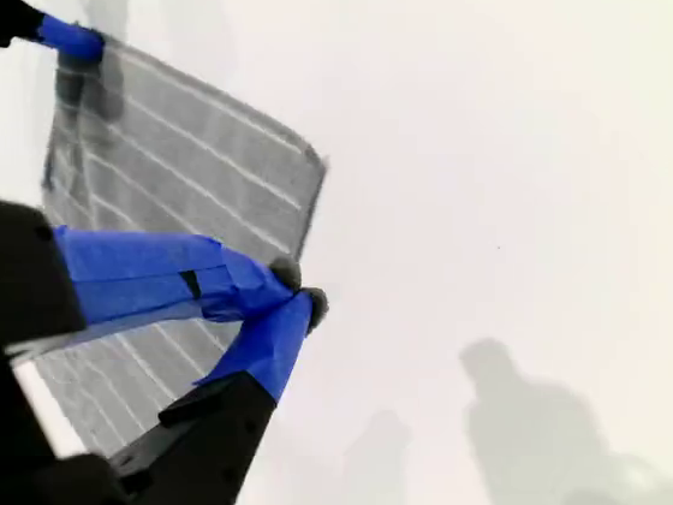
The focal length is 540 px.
The towel at column 186, row 160 closer than 20cm to the lens? No.
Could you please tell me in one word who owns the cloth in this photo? Unknown
How far is the surface at column 295, row 391 from where the picture was taken? 30.3cm.
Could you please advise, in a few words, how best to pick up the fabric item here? Pinch it gently by an edge or corner.
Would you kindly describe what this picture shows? A black robotic gripper with blue-wrapped fingers is over a grey cloth with white stripes on a white surface, while another blue-wrapped tip touches the cloth at the upper left.
Out of the surface at column 599, row 159 and the surface at column 486, row 174, which one is the farther away? The surface at column 486, row 174.
Report the depth value at the surface at column 208, row 356. 35.3cm.
